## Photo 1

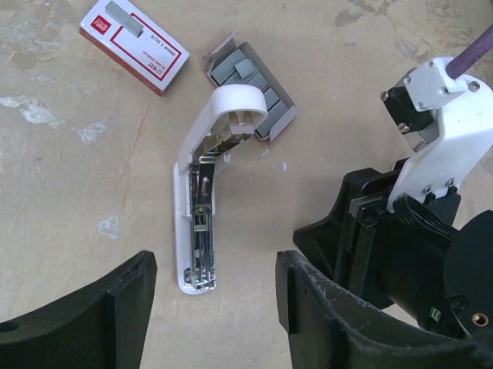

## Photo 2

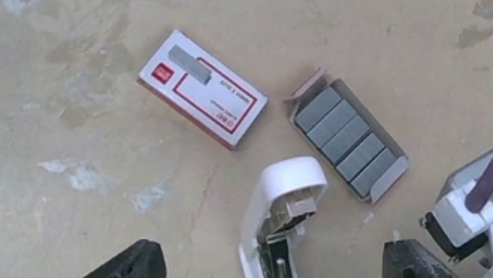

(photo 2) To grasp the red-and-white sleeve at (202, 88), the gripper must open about 37 millimeters.
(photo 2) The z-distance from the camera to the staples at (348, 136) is 405 millimeters.
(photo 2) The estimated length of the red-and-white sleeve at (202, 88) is 70 millimeters.
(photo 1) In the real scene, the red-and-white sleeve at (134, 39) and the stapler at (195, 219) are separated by 132 millimeters, point to point.
